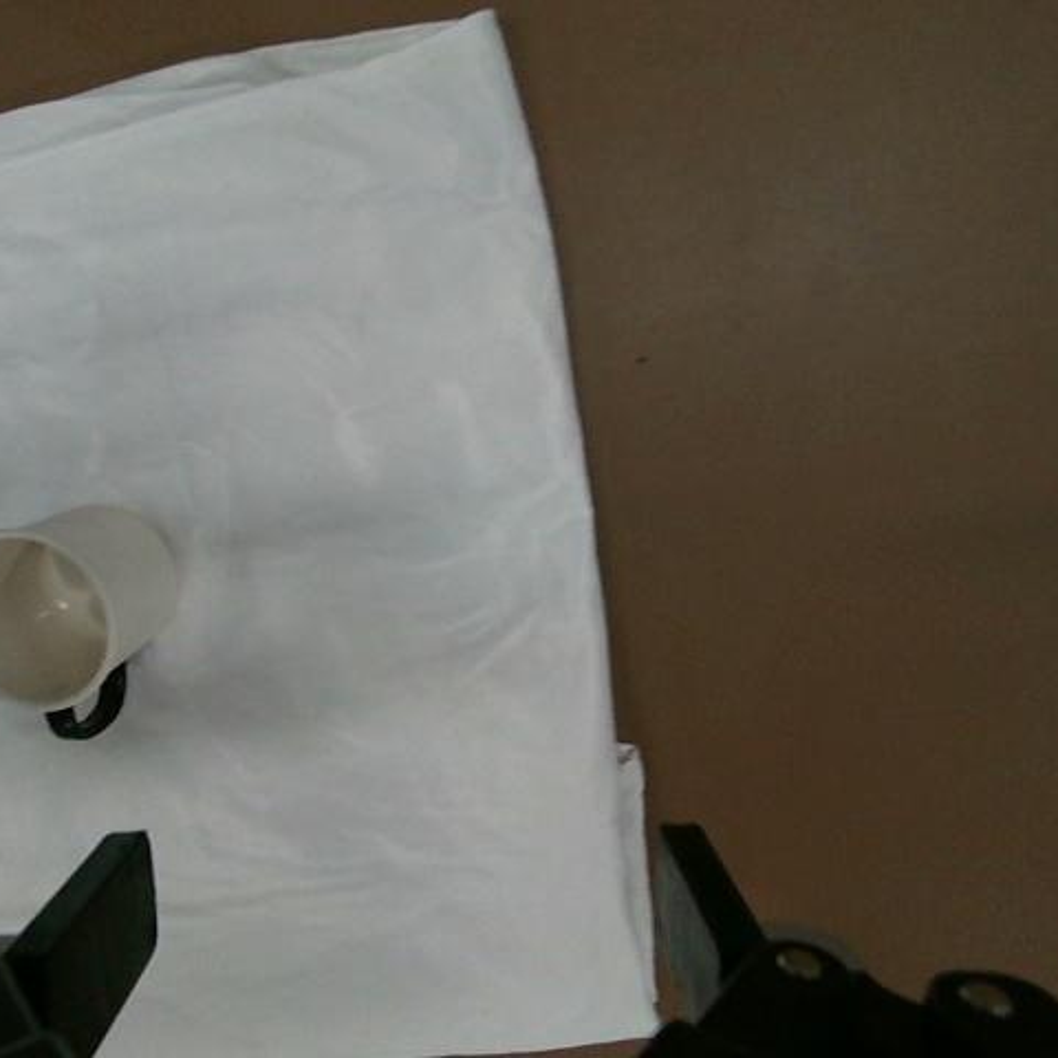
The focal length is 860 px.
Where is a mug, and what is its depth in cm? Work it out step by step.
Pixel: (51, 607)
Opposite edges: (6, 698), (103, 504)
Size in the image = sqrt((103 - 6)**2 + (698 - 504)**2) = 217 px
True size ~ 11.4 cm
Distance = focal length * true size / size in the image = 860 * 11.4 / 217 = 45.2 cm
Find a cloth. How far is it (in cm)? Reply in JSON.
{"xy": [307, 331], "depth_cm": 47.7}
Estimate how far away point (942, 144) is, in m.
0.446
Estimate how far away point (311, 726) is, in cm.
51.1
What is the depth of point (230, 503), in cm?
49.6
